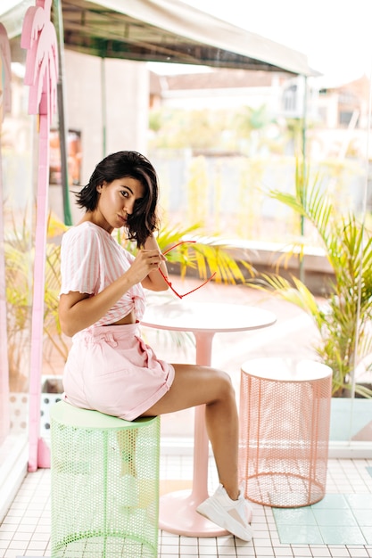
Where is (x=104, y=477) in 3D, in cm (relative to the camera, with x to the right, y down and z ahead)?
(-26, 63, 225)

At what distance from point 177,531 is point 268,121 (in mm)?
1754

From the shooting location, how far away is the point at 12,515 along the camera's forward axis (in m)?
2.68

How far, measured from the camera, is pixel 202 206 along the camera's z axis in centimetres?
324

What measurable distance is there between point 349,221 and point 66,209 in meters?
1.29

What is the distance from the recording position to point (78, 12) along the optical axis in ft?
10.2

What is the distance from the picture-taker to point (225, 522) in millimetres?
2477

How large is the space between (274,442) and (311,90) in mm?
1561

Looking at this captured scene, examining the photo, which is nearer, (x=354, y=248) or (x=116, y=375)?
(x=116, y=375)

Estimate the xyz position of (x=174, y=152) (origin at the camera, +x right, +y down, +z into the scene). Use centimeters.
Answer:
(-5, -56, 317)

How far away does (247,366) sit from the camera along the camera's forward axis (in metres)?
2.93

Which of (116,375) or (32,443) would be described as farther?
(32,443)

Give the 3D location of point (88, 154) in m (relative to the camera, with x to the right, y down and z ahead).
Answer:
(-0.44, -0.56, 3.21)

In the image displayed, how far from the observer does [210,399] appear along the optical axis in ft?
7.88

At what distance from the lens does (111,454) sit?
7.65 ft

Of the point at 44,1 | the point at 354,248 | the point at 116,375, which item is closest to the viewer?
the point at 116,375

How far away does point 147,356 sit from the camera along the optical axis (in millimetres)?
2316

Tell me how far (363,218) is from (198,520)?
1495 mm

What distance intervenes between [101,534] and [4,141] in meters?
1.42

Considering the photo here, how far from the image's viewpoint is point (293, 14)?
3.12 meters

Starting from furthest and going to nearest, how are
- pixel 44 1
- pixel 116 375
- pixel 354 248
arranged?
pixel 354 248 > pixel 44 1 > pixel 116 375

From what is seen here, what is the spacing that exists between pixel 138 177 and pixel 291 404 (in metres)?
1.19

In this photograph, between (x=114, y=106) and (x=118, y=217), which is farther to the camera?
(x=114, y=106)
